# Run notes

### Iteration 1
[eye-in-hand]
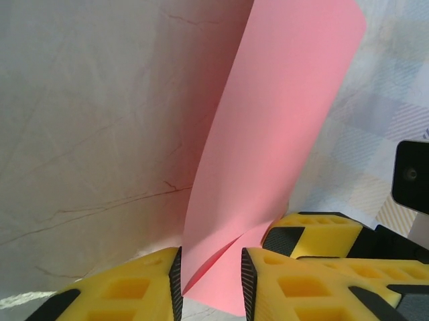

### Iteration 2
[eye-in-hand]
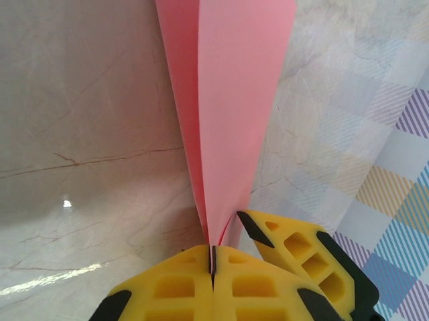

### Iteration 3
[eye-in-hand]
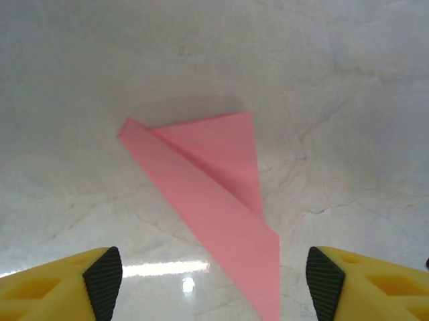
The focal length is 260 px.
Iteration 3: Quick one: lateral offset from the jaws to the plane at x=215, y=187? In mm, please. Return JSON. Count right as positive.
{"right_mm": 3}
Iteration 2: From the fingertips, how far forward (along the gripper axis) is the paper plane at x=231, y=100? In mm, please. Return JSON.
{"value_mm": 49}
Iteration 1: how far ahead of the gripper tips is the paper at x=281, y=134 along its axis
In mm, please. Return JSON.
{"value_mm": 44}
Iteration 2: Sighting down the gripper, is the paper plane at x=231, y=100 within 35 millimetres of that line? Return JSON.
{"value": false}
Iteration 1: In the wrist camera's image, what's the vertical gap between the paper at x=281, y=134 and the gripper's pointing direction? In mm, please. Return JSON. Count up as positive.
{"up_mm": 31}
